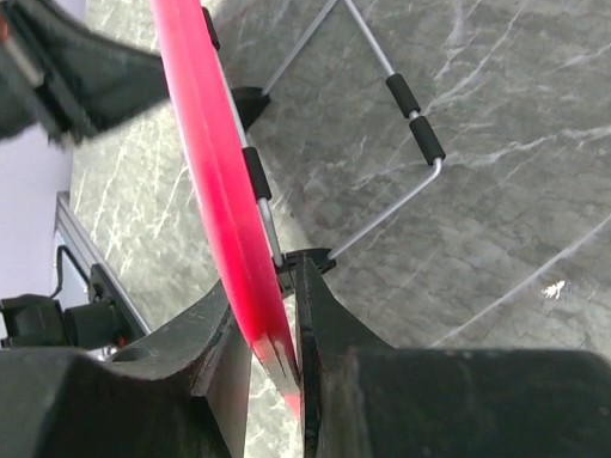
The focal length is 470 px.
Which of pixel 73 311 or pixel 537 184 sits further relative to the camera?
pixel 73 311

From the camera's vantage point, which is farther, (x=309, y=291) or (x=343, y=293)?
(x=343, y=293)

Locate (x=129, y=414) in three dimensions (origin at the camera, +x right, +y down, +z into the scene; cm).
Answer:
(-1.7, 1.8, 4.5)

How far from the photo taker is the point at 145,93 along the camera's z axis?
32.8 centimetres

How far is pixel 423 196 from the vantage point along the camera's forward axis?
0.923 ft

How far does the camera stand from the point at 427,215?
28.1 centimetres

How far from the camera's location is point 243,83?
0.397m

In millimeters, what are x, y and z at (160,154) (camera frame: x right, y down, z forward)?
(-163, -84, 521)

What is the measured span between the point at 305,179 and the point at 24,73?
199mm

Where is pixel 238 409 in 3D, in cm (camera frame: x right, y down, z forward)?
(-1.4, 3.7, 9.8)

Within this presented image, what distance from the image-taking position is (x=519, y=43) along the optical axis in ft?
0.760

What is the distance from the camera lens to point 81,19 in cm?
67.7

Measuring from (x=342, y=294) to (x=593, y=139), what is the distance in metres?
0.185

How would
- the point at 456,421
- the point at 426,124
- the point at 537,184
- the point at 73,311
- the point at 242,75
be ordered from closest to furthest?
the point at 456,421 < the point at 537,184 < the point at 426,124 < the point at 242,75 < the point at 73,311

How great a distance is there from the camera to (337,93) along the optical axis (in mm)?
322

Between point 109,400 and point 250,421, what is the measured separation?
432 mm

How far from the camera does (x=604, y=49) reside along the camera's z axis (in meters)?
0.206

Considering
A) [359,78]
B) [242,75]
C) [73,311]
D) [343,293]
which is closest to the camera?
[359,78]

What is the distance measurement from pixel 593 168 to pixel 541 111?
0.036 meters

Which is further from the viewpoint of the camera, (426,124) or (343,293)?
(343,293)

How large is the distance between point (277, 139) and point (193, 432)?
326 millimetres

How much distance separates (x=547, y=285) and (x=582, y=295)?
1.6cm

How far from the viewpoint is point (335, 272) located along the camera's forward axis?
0.341 meters
